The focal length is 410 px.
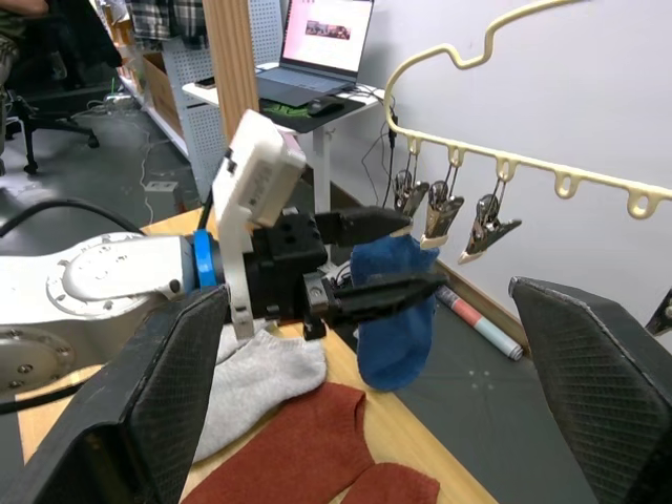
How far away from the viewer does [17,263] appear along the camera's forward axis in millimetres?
193

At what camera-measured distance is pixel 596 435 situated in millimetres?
73

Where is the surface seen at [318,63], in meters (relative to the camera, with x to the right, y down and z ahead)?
(-0.061, -0.607, 1.340)

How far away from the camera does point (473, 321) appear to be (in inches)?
52.59

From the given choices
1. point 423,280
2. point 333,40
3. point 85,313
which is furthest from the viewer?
point 333,40

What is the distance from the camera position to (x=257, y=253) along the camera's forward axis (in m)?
0.211

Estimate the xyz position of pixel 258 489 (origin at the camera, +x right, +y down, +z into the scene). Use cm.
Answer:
(-6.3, 19.5, 32.9)

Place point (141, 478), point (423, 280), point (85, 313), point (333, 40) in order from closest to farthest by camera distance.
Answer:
1. point (141, 478)
2. point (85, 313)
3. point (423, 280)
4. point (333, 40)

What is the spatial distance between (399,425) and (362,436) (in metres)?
0.036

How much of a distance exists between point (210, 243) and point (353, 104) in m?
1.008

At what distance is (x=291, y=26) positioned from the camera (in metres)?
1.384

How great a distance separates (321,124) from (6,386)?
0.960 m

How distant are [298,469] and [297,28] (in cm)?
138.2

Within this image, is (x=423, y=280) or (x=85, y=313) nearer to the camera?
(x=85, y=313)

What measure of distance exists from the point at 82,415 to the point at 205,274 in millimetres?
154

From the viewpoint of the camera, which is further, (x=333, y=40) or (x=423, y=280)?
(x=333, y=40)

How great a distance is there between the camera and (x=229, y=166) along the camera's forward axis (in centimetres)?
20.1

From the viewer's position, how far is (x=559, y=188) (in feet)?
0.773

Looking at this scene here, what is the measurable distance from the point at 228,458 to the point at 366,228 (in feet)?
0.788

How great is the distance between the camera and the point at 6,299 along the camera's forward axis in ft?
0.584

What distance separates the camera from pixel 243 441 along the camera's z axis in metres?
0.366

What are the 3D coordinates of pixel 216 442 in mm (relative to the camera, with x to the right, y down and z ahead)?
(-105, 169, 355)

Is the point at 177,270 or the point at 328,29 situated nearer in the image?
the point at 177,270
